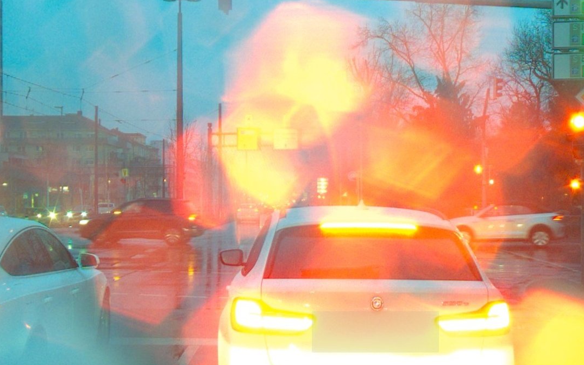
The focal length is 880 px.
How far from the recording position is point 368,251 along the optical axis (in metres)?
4.87

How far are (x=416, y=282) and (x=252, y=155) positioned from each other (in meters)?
64.7

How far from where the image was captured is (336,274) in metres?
4.91

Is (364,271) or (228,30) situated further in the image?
(228,30)

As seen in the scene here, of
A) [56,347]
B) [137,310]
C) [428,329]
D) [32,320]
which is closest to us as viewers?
[428,329]

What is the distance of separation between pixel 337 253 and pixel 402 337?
0.57 m

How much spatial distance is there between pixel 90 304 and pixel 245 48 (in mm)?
62140

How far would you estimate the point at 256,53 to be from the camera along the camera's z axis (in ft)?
226

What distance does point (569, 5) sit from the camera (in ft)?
53.4

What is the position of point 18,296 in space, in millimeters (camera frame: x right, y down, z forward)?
(-1758, 696, 5664)

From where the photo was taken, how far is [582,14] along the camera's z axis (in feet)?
53.3

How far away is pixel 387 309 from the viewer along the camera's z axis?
191 inches

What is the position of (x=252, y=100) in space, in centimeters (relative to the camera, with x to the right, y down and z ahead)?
(-312, -615, 6939)

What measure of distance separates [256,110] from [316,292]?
64805mm

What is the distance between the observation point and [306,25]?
68472 mm

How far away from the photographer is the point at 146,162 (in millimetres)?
48952

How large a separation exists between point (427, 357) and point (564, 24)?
12.9 metres

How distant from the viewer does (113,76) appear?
4848 cm

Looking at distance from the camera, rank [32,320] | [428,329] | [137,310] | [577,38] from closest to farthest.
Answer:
[428,329] < [32,320] < [137,310] < [577,38]

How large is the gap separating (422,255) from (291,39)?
212 feet

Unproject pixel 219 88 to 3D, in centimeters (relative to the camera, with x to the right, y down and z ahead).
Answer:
(-570, -704, 6928)

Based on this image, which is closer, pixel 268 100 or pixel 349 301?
pixel 349 301

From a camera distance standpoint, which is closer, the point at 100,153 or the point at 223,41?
the point at 100,153
